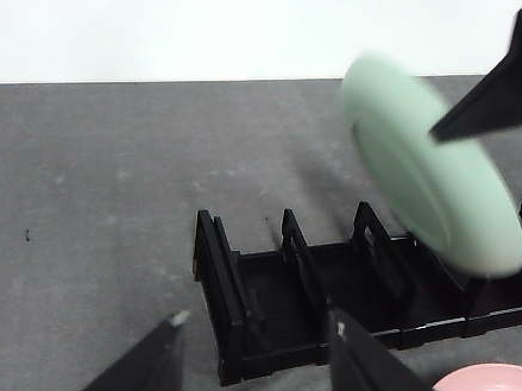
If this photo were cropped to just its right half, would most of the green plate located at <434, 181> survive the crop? yes
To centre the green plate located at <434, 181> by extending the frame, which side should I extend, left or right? right
